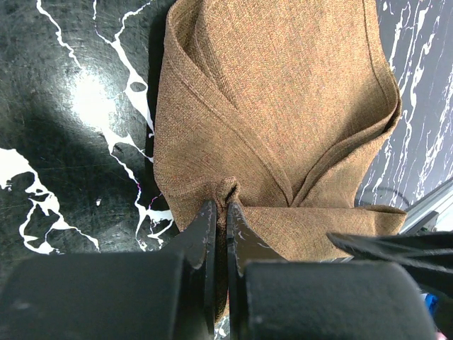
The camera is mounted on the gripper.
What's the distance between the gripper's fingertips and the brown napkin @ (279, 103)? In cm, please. 8.2 centimetres
